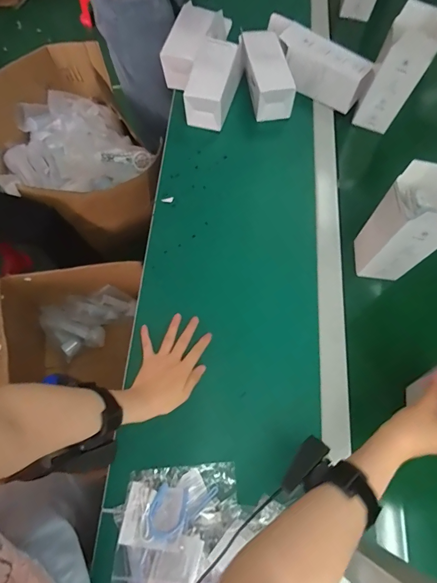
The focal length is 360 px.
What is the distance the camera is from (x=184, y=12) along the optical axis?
768mm

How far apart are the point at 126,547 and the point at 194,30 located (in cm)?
90.6

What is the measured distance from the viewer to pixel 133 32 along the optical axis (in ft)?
3.050

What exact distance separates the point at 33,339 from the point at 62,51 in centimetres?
95.3

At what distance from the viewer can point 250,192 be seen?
679 mm

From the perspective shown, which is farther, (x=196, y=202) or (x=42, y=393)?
(x=196, y=202)

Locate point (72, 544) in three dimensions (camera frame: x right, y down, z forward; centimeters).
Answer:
(-17.4, 30.1, 43.3)

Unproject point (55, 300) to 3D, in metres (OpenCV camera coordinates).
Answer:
(-0.526, 0.028, 1.171)

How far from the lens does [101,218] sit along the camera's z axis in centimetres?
107.0

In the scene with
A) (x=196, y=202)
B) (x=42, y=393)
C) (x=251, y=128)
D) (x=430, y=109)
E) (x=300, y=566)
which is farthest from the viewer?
(x=430, y=109)

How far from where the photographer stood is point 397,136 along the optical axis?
3.481 feet

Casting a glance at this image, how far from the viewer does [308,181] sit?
0.687 meters

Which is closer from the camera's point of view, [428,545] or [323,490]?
[323,490]

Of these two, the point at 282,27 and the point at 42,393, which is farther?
the point at 282,27

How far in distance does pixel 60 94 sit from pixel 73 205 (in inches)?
18.88

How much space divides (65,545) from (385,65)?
34.25 inches

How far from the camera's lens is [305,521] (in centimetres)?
33.5

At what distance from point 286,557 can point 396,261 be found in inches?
17.53

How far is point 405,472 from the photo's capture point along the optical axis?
789 millimetres

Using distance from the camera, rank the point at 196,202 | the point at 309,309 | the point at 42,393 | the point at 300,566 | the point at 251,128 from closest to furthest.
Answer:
the point at 300,566, the point at 42,393, the point at 309,309, the point at 196,202, the point at 251,128

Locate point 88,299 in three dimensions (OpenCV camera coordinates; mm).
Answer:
(-438, 26, 1217)

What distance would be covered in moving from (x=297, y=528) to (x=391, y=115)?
28.71 inches

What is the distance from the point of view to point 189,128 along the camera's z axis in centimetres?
74.3
